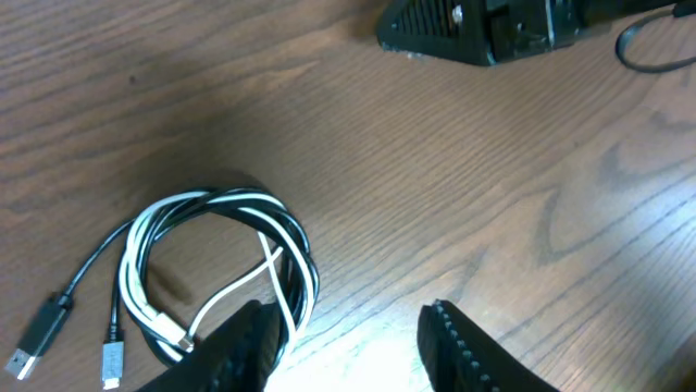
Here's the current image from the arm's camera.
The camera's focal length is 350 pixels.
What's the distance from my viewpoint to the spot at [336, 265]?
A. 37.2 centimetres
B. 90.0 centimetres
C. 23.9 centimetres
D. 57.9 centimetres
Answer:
C.
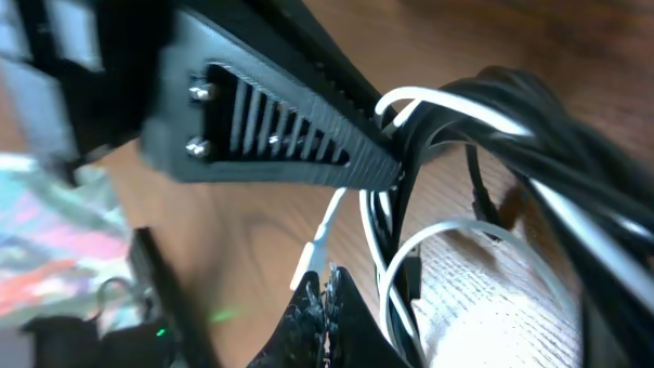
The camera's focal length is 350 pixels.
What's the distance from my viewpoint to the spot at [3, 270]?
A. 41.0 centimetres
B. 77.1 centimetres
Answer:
B.
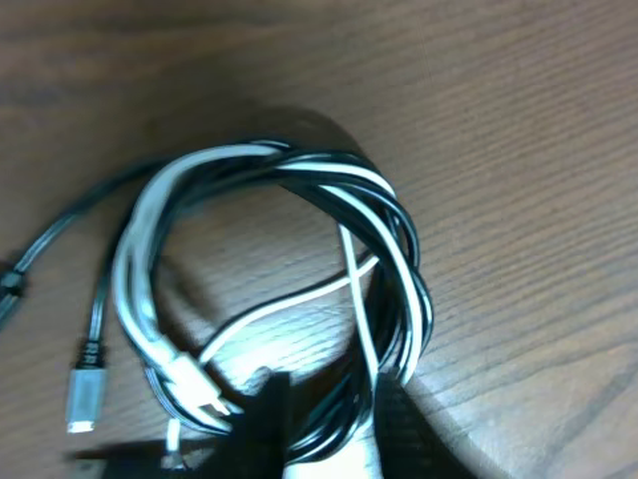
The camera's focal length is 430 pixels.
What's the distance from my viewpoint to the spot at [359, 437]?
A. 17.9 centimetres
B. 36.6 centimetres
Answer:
A.
